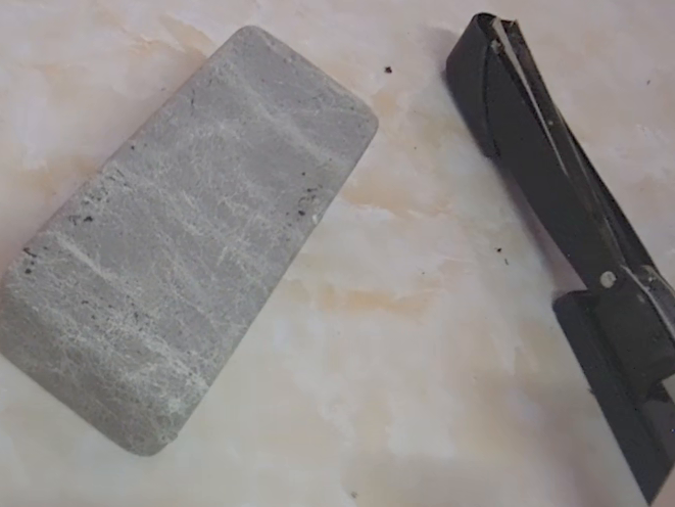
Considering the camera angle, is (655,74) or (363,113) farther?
(655,74)

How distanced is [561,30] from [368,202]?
0.221 metres

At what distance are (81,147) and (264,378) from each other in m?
0.109

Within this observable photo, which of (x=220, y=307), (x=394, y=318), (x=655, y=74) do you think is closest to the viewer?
(x=220, y=307)

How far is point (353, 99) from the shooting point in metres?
0.291

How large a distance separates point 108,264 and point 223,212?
0.046 metres

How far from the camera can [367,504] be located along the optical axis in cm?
23.1

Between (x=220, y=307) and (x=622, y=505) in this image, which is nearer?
(x=220, y=307)

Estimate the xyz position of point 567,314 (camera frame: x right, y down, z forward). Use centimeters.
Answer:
(9.1, 2.7, 32.9)

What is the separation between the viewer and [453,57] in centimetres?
39.3

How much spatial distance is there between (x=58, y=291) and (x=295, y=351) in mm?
99

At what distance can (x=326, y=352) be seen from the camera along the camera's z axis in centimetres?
26.0

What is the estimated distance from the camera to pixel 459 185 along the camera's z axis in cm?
35.4

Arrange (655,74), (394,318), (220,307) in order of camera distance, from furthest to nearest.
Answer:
(655,74), (394,318), (220,307)

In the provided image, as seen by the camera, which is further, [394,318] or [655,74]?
[655,74]

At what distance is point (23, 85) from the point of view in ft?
0.861

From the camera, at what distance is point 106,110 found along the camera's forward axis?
0.276 m

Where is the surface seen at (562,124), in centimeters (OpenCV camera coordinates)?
(9.2, -4.9, 36.2)

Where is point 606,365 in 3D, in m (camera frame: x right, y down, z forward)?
(0.103, 0.046, 0.318)

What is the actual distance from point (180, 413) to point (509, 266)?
19.6 cm

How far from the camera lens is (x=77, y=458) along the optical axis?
0.618ft

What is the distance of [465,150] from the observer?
37.3cm

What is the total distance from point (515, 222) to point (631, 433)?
100mm
